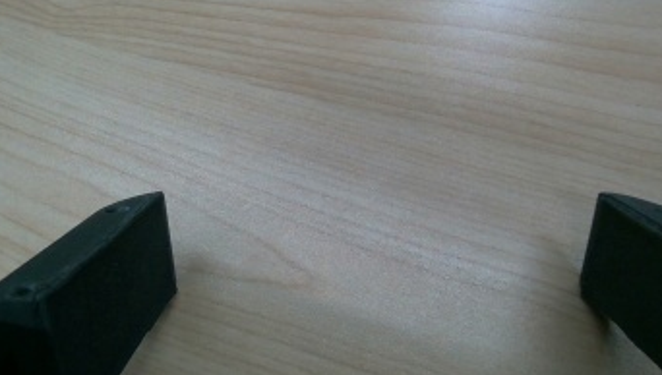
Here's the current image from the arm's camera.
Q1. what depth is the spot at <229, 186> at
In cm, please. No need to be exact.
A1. Roughly 11cm.

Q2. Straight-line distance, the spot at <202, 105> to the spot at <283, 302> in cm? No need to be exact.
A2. My estimate is 6cm.

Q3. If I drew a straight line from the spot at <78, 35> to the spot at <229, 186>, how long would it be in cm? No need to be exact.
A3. The distance is about 7cm.

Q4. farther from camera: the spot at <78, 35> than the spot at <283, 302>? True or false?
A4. true

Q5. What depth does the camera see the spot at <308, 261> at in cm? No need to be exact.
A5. It's roughly 10cm from the lens.

